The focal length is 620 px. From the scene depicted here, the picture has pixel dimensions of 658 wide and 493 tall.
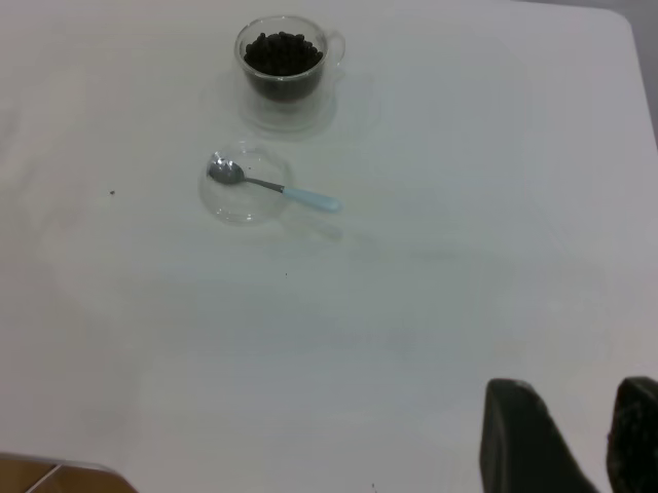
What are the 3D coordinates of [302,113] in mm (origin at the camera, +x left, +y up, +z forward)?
(21, 139, 625)

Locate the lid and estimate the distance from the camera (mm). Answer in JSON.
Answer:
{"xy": [245, 205], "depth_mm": 571}

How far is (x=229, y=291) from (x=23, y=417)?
0.18 m

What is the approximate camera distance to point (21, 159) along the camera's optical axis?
598mm

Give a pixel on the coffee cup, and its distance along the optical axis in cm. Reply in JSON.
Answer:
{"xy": [283, 62], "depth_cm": 58.6}

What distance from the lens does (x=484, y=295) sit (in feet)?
1.71

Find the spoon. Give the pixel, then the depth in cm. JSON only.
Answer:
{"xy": [272, 187], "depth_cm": 58.1}

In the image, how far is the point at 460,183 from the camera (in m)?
0.58

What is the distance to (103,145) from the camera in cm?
60.9

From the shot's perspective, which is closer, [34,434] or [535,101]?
[34,434]

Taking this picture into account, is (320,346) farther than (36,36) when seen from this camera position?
No

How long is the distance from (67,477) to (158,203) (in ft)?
0.79

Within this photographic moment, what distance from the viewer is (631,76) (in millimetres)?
658

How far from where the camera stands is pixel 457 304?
1.699 ft

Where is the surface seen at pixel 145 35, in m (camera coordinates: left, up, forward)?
(0.196, 0.239, 0.693)

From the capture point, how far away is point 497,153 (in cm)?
60.4

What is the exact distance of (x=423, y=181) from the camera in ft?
1.92

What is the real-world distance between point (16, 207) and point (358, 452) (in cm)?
37.2

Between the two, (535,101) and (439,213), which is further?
(535,101)

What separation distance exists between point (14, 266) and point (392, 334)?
0.32m
